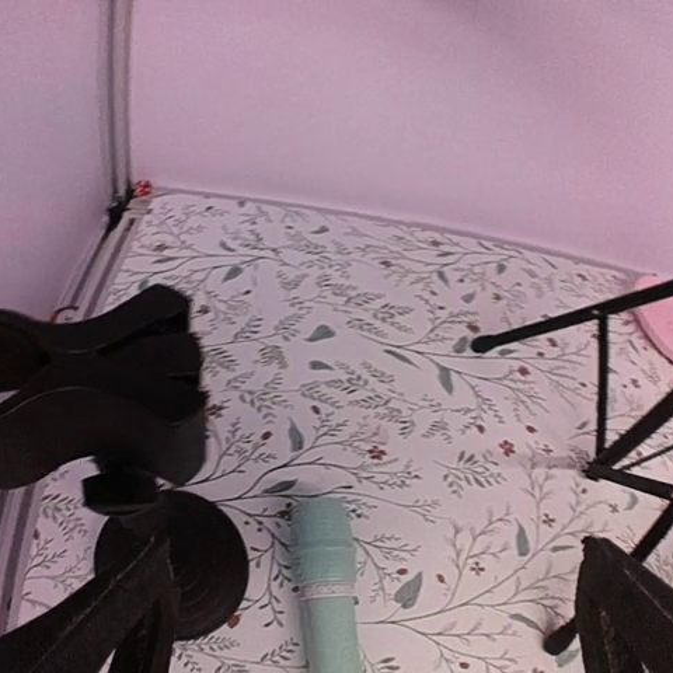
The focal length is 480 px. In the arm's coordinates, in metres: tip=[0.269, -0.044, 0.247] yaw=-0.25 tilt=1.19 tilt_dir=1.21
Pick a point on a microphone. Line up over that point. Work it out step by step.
Microphone: at (324, 554)
Going straight down, the gripper lands at: (277, 643)
Offset right in the image ≈ 0.023 m
Offset up in the image ≈ 0.060 m
Image right, in the arm's axes = (cos(yaw), sin(yaw)) = (cos(-0.25), sin(-0.25)) = (0.969, -0.247)
Image up, in the arm's axes = (-sin(yaw), cos(yaw)) = (0.247, 0.969)
Move = offset right × image right + offset up × image up = 0.023 × (0.969, -0.247) + 0.060 × (0.247, 0.969) = (0.037, 0.052) m
New position = tip + move = (0.269, -0.044) + (0.037, 0.052) = (0.306, 0.008) m
Distance to move = √(0.037² + 0.052²) = 0.064 m
Lined up already (within 0.02 m)? 0.064 ≥ 0.02, so no
